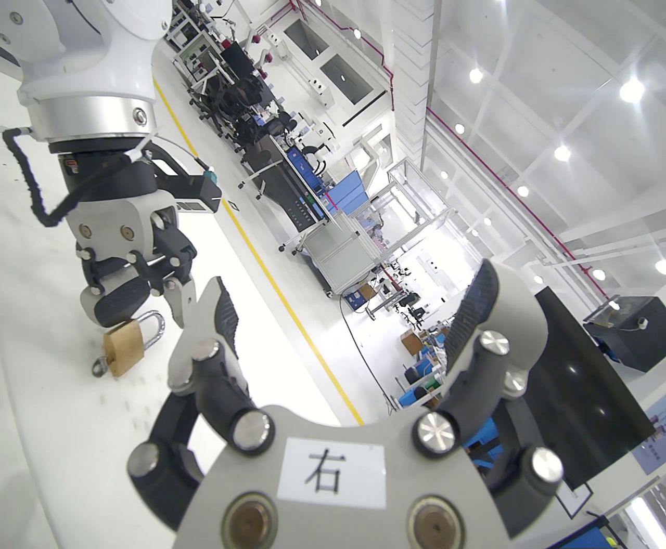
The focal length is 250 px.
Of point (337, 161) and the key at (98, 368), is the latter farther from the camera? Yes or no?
no
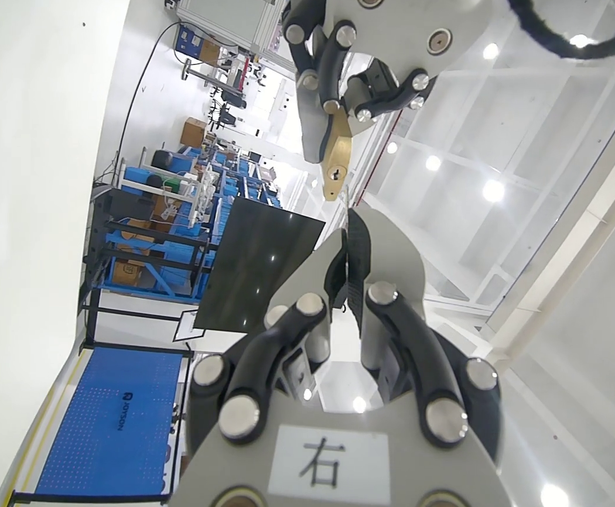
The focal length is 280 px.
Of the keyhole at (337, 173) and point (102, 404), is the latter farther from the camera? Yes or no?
yes
